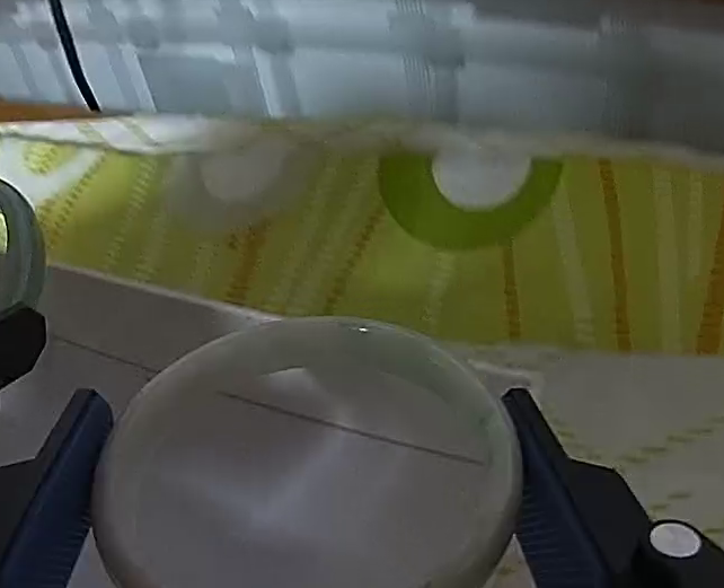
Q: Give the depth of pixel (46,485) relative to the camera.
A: 0.09m
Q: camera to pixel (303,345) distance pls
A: 0.13m
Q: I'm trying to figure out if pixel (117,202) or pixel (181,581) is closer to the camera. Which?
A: Pixel (181,581)
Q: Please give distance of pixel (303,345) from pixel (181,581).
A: 0.05m
